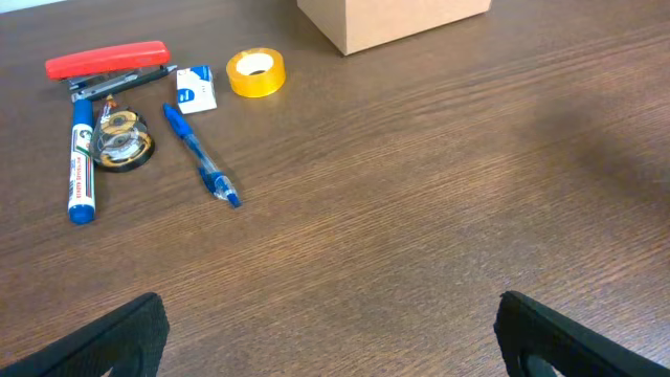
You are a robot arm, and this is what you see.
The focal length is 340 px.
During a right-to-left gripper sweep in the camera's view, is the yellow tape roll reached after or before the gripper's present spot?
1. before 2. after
2. after
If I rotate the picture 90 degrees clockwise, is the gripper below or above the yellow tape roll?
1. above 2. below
2. below
